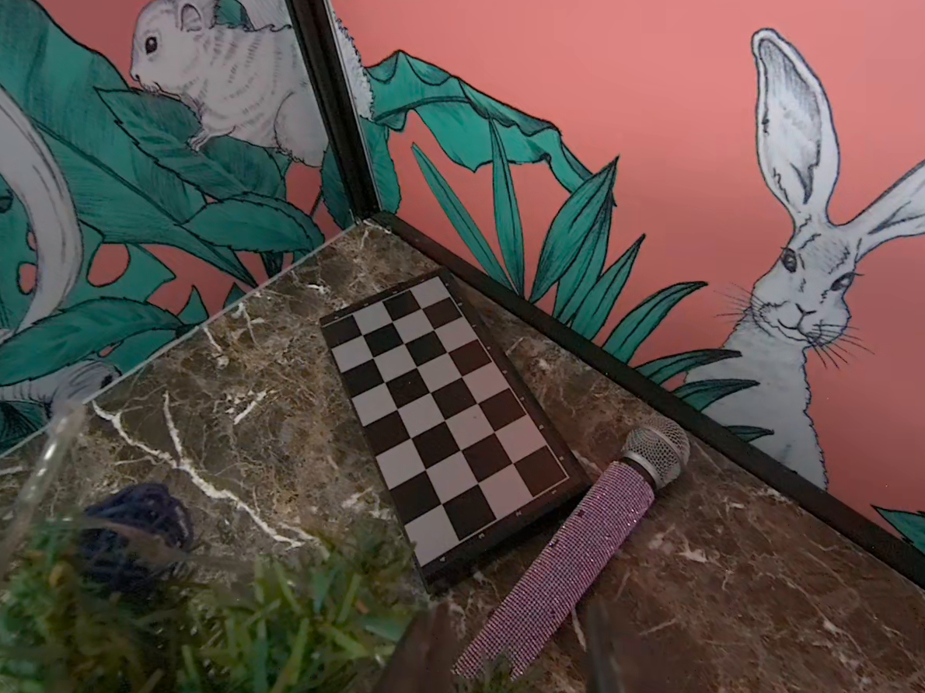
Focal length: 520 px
- the purple microphone distance from lens (millimetres): 382
- the checkerboard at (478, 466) distance from fingertips (millimetres): 331
- the purple microphone lateral side relative to the gripper: right
